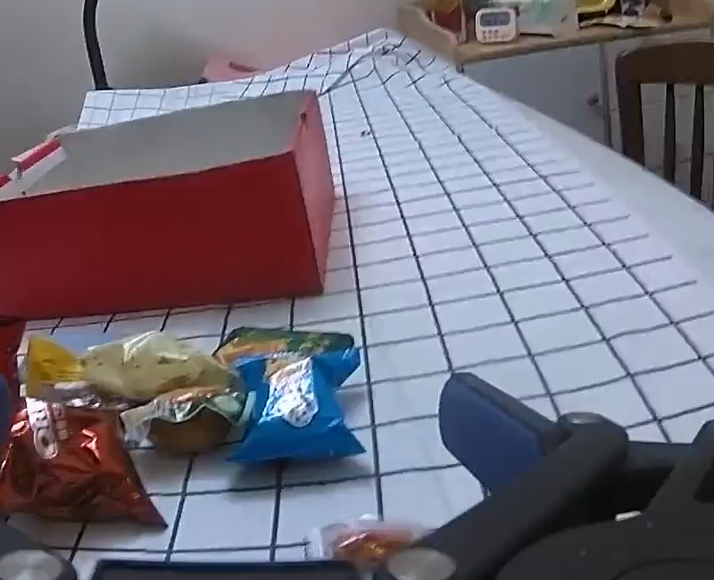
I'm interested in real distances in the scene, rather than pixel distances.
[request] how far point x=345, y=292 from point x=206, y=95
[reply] About 0.826 meters.
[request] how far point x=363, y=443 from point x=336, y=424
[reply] About 0.029 meters.
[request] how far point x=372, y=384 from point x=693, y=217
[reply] About 0.304 meters.
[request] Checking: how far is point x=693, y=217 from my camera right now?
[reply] About 0.486 meters.
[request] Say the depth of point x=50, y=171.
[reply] About 0.607 meters.
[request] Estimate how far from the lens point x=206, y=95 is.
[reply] About 1.171 meters.
